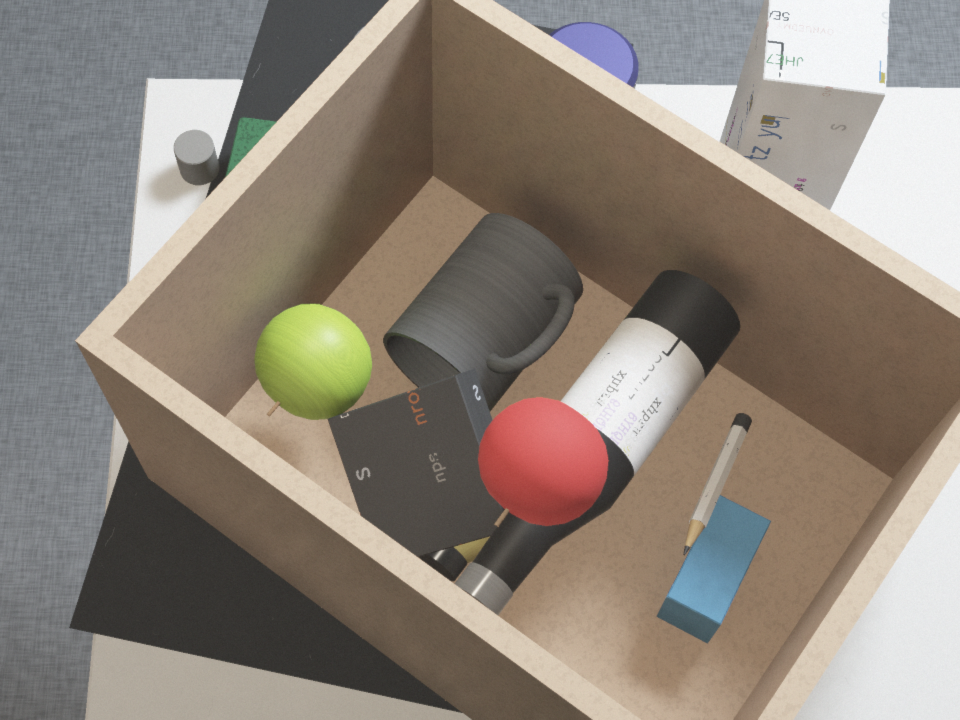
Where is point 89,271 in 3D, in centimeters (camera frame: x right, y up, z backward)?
(-47.8, 10.8, -191.8)

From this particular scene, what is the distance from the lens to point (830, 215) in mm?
845

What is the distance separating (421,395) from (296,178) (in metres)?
0.14

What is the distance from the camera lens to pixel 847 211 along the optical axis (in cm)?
109.7

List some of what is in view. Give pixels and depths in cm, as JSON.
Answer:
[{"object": "box", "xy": [810, 91], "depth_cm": 91.9}, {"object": "bottle", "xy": [622, 412], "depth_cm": 88.7}]

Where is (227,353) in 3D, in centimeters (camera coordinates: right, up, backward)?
(-15.5, 0.4, -96.0)

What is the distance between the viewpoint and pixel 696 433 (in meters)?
1.03

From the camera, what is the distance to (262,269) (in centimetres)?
92.8

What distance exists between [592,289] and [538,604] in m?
0.22

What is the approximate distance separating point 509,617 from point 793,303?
10.25 inches

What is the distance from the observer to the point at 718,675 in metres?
0.96

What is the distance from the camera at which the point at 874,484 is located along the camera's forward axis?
1015mm

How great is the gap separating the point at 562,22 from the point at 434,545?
1292 mm

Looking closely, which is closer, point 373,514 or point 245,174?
point 245,174

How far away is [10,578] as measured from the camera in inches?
69.55

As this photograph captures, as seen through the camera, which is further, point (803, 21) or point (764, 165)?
point (764, 165)

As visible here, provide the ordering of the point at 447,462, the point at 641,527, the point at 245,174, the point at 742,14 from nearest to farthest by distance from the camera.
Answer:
the point at 245,174 → the point at 447,462 → the point at 641,527 → the point at 742,14

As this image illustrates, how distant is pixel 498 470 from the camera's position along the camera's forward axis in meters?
0.80
